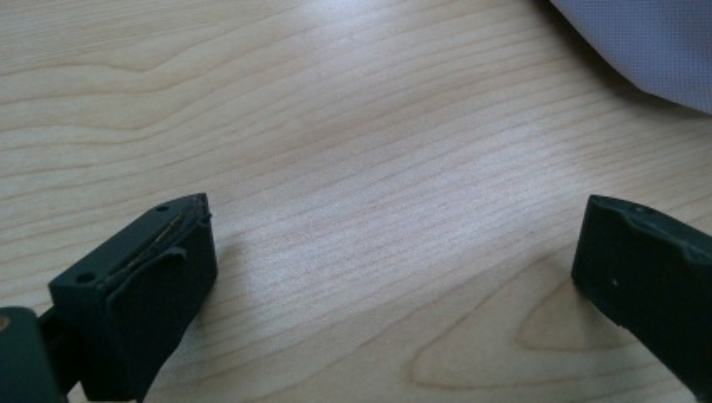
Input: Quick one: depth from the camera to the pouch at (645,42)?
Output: Around 0.110 m.
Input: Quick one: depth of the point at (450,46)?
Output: Around 0.128 m.
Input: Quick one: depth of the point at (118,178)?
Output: Around 0.108 m.
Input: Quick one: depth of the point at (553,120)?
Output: Around 0.115 m.
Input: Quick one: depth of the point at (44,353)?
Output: Around 0.048 m.
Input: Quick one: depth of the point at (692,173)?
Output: Around 0.107 m.
